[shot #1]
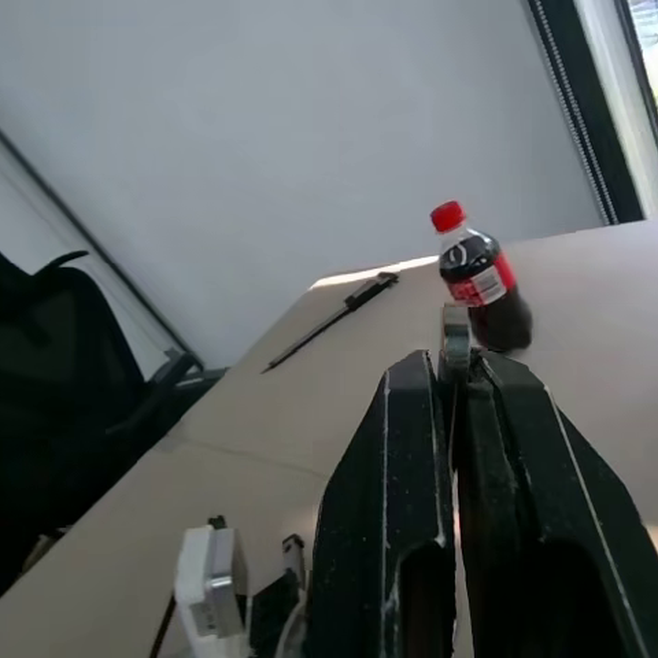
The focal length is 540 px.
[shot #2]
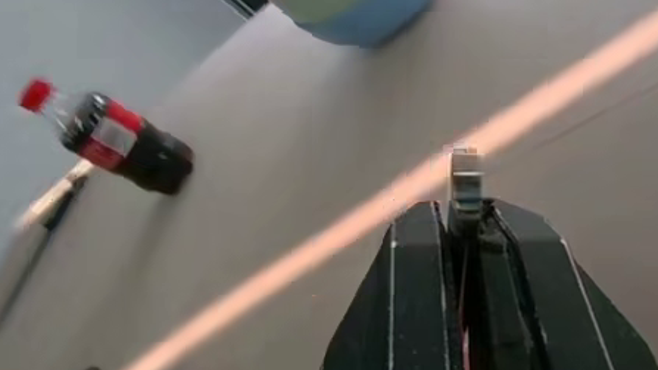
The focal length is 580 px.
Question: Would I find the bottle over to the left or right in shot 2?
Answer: left

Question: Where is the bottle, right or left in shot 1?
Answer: right

